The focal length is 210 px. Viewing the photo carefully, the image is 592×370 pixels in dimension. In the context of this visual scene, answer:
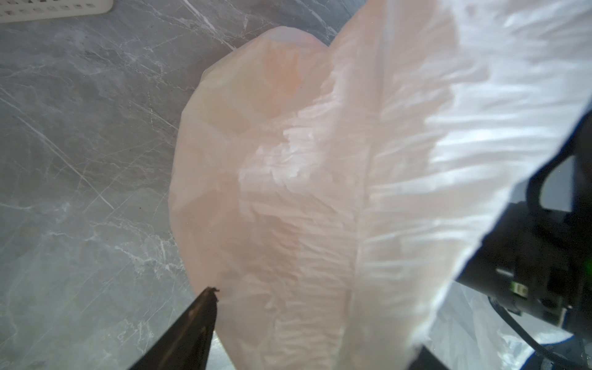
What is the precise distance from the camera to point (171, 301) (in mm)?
220

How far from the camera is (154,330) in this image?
0.700 feet

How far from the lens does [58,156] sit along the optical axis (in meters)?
0.207

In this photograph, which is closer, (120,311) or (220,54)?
(120,311)

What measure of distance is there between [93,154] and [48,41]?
4.63 inches

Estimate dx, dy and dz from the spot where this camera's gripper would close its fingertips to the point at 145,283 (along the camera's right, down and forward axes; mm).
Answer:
(-148, 48, 121)

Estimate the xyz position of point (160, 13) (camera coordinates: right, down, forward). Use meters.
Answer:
(-0.151, -0.186, 0.245)

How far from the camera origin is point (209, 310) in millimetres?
82

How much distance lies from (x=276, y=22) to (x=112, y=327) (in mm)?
381

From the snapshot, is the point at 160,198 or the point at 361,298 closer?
the point at 361,298

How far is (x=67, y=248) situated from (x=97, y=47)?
0.199 m

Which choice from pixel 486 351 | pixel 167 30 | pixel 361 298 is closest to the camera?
pixel 361 298

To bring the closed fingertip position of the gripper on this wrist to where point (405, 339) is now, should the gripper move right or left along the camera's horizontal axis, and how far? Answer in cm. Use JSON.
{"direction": "right", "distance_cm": 3.8}

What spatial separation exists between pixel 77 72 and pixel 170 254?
0.668 feet

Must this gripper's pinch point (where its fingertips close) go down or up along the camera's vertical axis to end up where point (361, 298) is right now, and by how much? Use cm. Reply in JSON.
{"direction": "up", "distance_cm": 1.7}

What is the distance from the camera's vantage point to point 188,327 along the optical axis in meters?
0.070

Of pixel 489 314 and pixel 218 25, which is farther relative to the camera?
pixel 489 314

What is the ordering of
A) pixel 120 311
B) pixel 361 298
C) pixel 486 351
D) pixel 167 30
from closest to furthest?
pixel 361 298 → pixel 120 311 → pixel 167 30 → pixel 486 351

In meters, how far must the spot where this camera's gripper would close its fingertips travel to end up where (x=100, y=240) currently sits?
0.221

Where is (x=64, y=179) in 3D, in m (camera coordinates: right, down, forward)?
(-0.223, -0.002, 0.206)

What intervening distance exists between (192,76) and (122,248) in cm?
19.2

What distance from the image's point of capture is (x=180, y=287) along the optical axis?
0.731 ft

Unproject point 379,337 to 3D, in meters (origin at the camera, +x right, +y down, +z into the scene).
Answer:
(0.033, 0.053, 0.075)

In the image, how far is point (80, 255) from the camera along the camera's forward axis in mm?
204

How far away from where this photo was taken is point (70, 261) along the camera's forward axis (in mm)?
201

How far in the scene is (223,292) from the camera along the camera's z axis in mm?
82

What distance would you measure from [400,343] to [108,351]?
273 mm
